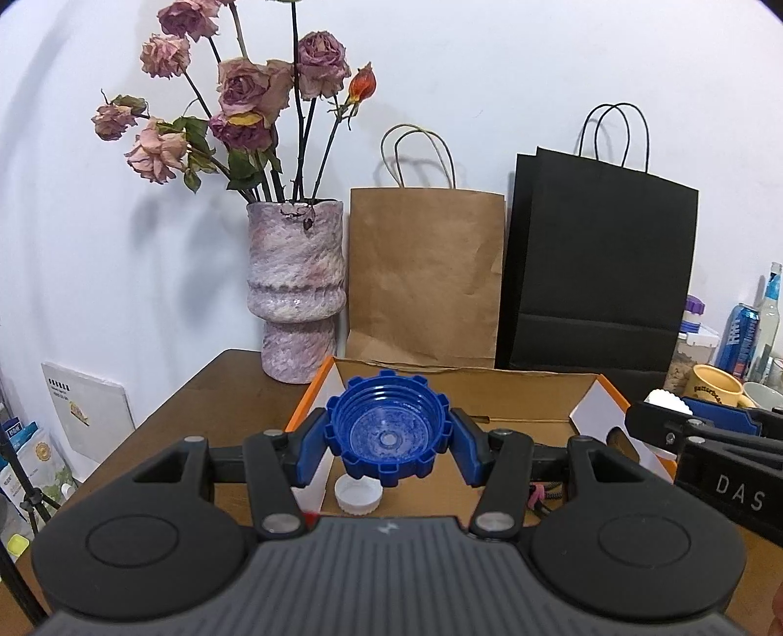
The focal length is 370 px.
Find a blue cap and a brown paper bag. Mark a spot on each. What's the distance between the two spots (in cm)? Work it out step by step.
Blue cap: pixel (387, 427), depth ~ 14.7 cm
Brown paper bag: pixel (425, 250), depth ~ 45.4 cm
Difference in the image plane ~ 14.5 cm
Depth difference = 45.4 - 14.7 = 30.7 cm
Total distance = sqrt(difference in the image plane**2 + depth difference**2) = sqrt(14.5**2 + 30.7**2) = 34.0 cm
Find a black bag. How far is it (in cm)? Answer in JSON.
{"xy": [596, 272], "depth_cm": 38.8}
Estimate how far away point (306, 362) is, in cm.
47.3
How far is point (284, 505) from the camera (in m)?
0.065
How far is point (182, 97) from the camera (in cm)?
46.0
